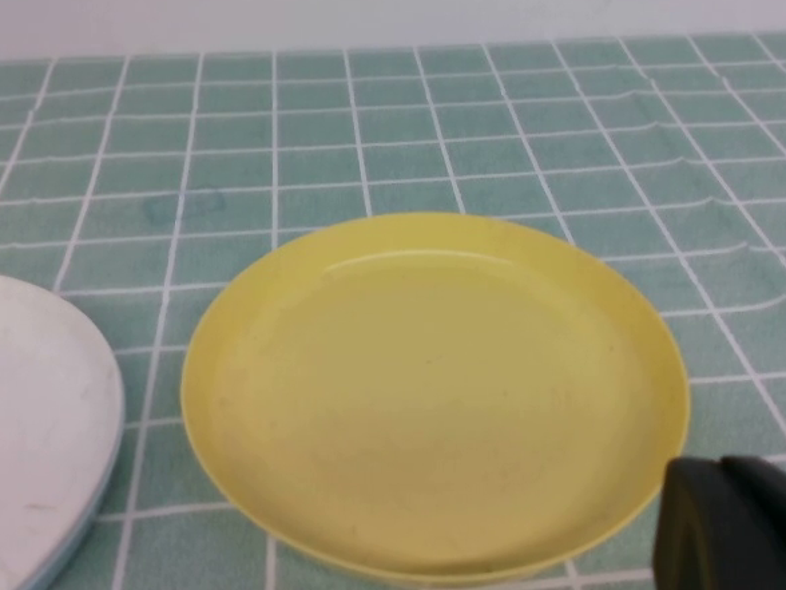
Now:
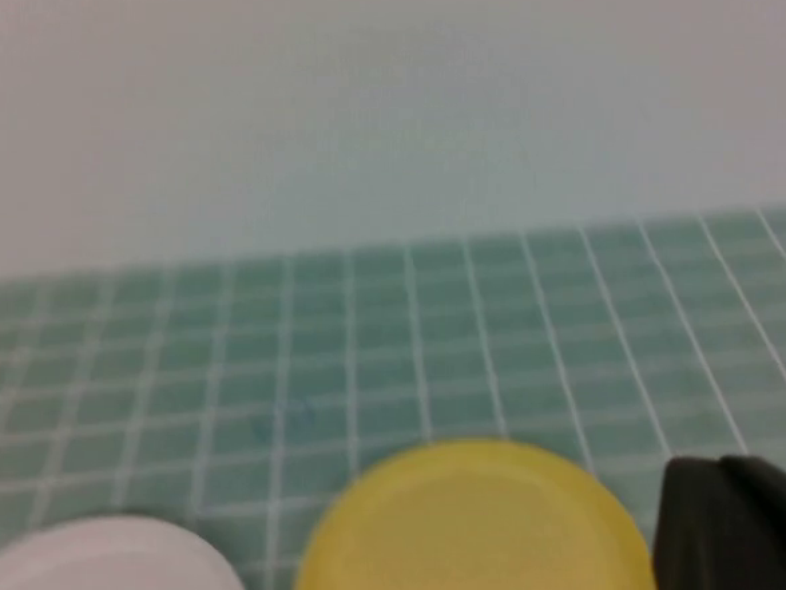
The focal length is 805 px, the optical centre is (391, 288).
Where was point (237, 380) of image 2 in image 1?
[129, 165]
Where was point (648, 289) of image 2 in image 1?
[636, 98]
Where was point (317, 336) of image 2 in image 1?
[235, 128]
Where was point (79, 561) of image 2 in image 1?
out of view
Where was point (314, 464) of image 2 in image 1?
[222, 247]
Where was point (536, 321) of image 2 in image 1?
[504, 122]
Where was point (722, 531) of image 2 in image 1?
on the gripper
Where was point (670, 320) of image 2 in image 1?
[662, 125]
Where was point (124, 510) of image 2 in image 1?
out of view
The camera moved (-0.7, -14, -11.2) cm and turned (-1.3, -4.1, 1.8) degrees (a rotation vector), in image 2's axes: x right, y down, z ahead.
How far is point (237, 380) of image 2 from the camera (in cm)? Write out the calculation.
Same point in image 1: (129, 165)
Lens distortion: small
Without the rotation = (129, 165) rotated by (1.3, 4.1, -1.8) degrees = (187, 156)
Disparity in y = 156 − 380 = -224 px
Pixels from centre = 156 − 288 = -132 px
Depth = (focal length × move down − pixels from centre × move ahead) / disparity = (805 × (-14) − (-132) × (-11.2)) / (-224) = (-11270 − 1478.4) / (-224) = -12748.4 / (-224) = 56.9 cm
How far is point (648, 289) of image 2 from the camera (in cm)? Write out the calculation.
Same point in image 1: (636, 98)
Lens distortion: small
Without the rotation = (636, 98) rotated by (1.3, 4.1, -1.8) degrees = (695, 65)
Disparity in y = 65 − 289 = -224 px
Pixels from centre = 65 − 288 = -223 px
Depth = (focal length × move down − pixels from centre × move ahead) / disparity = (805 × (-14) − (-223) × (-11.2)) / (-224) = (-11270 − 2497.6) / (-224) = -13767.6 / (-224) = 61.5 cm
